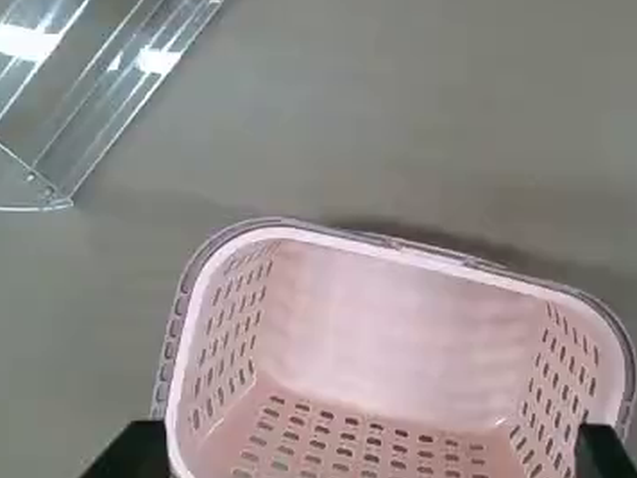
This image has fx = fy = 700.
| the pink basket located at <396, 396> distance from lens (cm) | 61.5 |
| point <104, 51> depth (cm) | 61.3 |
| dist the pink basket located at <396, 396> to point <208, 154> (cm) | 26.8 |
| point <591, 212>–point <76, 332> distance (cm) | 47.0 |
